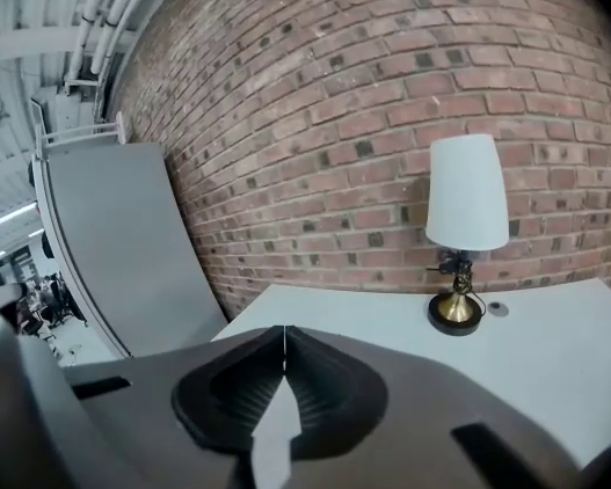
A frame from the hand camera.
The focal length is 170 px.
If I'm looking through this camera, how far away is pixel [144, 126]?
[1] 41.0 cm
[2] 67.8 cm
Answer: 2
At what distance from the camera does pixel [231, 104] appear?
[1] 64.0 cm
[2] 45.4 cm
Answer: 2
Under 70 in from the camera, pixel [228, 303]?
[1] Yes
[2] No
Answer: 1
